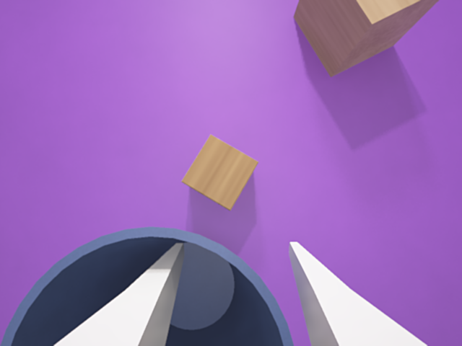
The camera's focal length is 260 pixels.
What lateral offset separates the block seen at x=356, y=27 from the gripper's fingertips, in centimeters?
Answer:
Roughly 7.1 cm right.
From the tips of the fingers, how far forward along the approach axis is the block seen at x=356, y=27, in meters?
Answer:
0.083 m forward.
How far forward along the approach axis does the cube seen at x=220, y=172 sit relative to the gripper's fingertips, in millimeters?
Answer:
Close to 54 mm.
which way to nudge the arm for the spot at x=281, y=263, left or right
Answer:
Pretty sure it's right.
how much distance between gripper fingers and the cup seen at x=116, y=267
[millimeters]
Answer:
My estimate: 56 mm.
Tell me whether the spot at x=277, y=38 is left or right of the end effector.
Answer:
Right, judging by the image.
